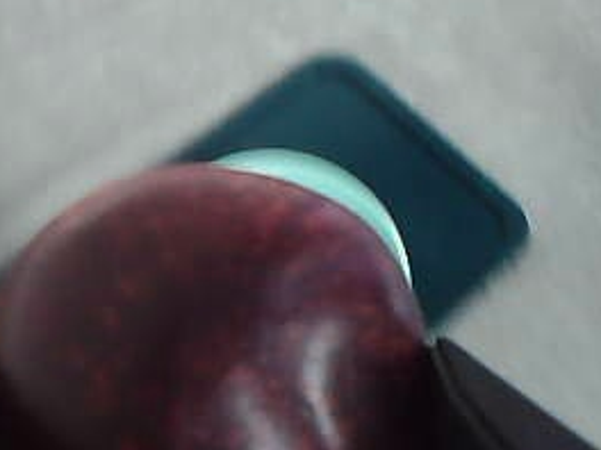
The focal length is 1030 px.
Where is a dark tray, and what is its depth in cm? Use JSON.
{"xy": [422, 194], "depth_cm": 57.0}
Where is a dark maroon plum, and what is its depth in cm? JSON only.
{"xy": [212, 412], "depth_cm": 10.1}
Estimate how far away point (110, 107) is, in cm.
58.6
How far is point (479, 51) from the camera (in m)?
0.631
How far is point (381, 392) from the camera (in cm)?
10.8
